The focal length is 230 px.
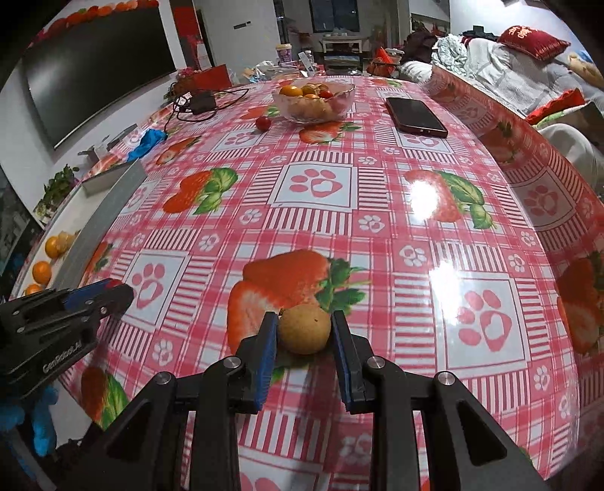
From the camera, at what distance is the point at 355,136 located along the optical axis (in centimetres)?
25.9

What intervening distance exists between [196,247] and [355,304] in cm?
13.1

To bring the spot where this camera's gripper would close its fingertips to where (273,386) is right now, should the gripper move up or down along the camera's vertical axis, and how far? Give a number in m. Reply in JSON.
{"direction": "down", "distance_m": 0.032}

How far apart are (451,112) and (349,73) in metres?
0.57

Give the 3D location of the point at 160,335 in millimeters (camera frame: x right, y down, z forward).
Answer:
(-100, 53, 132)

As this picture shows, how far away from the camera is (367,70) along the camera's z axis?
5.712 feet

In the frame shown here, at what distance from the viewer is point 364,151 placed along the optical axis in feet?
0.78

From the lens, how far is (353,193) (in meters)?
0.19

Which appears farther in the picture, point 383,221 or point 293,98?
point 293,98

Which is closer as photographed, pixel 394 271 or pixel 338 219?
pixel 394 271

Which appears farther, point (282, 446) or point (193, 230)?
point (193, 230)

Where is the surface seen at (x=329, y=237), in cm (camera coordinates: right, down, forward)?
(1.8, -1.5, 16.6)

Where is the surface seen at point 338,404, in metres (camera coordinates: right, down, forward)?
(0.017, 0.074, 0.101)

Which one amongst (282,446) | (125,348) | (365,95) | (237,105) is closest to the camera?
(282,446)

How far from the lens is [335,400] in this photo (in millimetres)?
103

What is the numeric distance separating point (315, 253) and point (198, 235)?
4.05 inches

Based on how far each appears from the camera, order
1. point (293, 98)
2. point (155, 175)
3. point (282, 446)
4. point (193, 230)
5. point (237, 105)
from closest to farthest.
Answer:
point (282, 446) < point (193, 230) < point (293, 98) < point (155, 175) < point (237, 105)

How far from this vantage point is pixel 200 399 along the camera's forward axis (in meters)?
0.06

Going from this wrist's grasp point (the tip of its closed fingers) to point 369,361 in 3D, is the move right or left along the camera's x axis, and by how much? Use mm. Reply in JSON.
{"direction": "right", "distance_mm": 23}

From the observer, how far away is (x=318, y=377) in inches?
4.38

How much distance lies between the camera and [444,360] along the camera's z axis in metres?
0.10

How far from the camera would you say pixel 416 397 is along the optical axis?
0.06 meters

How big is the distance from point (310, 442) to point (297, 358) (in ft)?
0.16

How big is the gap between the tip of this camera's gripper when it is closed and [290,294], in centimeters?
2.2

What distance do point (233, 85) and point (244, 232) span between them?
3.40 metres

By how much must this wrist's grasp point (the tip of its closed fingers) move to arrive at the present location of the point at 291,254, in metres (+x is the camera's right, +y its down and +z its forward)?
(-0.010, -0.039, 0.031)
